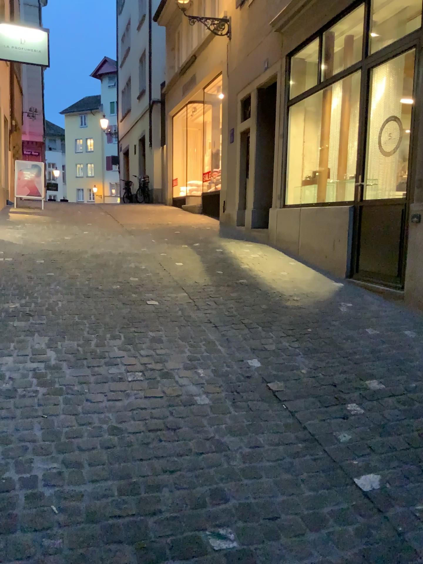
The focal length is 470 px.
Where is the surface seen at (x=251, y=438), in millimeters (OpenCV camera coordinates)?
(197, 789, 2260)

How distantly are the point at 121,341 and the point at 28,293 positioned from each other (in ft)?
4.84

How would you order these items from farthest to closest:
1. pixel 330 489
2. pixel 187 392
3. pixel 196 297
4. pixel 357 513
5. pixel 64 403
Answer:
pixel 196 297 > pixel 187 392 > pixel 64 403 > pixel 330 489 > pixel 357 513

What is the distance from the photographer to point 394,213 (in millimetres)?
4570

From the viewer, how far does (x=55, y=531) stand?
1.60 m

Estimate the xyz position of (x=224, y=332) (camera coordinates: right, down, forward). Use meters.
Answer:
(0.11, 0.44, 3.62)

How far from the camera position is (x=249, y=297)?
4.56 meters

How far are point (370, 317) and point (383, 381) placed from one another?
1.23 meters

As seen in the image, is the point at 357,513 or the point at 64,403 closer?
the point at 357,513

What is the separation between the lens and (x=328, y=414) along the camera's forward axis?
2.54 meters

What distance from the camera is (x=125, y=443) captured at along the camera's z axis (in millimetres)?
2121

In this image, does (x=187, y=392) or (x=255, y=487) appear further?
(x=187, y=392)

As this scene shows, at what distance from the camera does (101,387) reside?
2617 millimetres

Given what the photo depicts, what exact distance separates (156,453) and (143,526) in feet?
1.40

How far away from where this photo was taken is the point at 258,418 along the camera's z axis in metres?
2.45

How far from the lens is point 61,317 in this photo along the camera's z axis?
3670mm

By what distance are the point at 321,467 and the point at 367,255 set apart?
3.21m

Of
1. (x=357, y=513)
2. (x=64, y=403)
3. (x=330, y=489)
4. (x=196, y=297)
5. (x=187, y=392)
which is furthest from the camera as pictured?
(x=196, y=297)

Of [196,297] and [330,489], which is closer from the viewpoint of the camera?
[330,489]

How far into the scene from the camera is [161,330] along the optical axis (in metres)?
3.56

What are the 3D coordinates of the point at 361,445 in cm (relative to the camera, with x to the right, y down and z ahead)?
(73, 82, 227)

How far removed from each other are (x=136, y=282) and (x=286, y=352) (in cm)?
214

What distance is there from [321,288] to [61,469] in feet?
11.7
